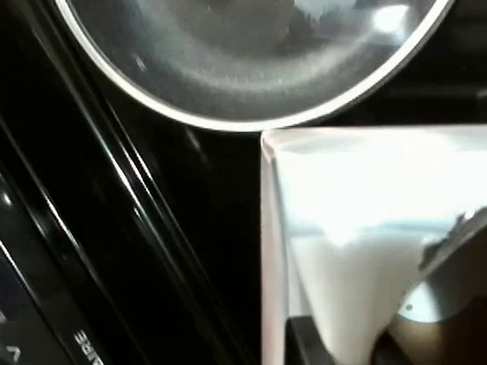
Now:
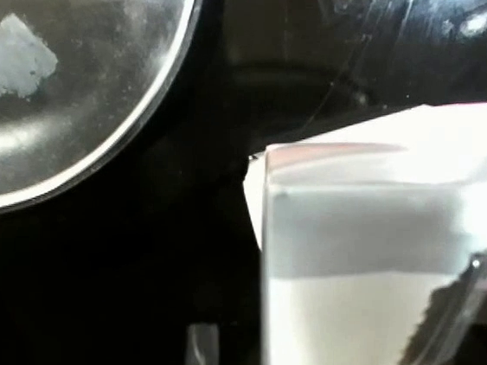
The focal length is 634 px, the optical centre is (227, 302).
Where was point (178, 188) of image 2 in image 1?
[461, 81]
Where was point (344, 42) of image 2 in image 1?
out of view
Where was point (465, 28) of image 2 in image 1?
out of view
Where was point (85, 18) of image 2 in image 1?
out of view
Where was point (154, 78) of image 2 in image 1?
out of view
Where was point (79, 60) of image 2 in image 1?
out of view
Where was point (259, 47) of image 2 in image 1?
out of view
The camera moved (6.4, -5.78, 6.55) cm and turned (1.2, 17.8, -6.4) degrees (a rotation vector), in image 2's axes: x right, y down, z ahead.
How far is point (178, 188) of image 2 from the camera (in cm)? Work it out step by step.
Same point in image 1: (461, 81)
Lens distortion: small
Without the rotation = (461, 81) rotated by (-1.2, -17.8, 6.4) degrees = (274, 125)
Disparity in x = 274 - 178 = 96 px
Pixels from centre = 274 - 227 = 47 px
Depth = (focal length * move right - pixels from centre * move ahead) / disparity = (634 * 6.4 - 47 * 6.55) / 96 = (4057.6 - 307.85) / 96 = 3749.75 / 96 = 39.1 cm
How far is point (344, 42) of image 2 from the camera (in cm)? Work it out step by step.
Same point in image 1: out of view, so can't triangulate
Depth: about 36.5 cm
